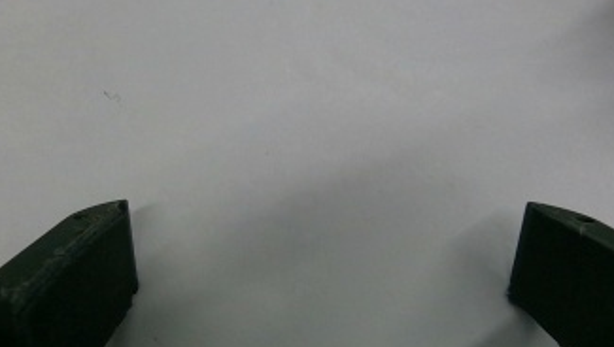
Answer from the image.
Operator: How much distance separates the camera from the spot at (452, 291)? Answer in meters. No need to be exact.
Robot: 0.10 m
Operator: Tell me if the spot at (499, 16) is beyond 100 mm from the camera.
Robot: Yes
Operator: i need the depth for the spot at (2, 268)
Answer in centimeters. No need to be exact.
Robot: 6 cm
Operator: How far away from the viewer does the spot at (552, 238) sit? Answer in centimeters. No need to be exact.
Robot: 8 cm
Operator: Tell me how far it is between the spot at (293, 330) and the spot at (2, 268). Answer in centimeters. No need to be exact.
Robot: 6 cm
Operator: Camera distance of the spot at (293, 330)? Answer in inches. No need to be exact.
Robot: 4 in
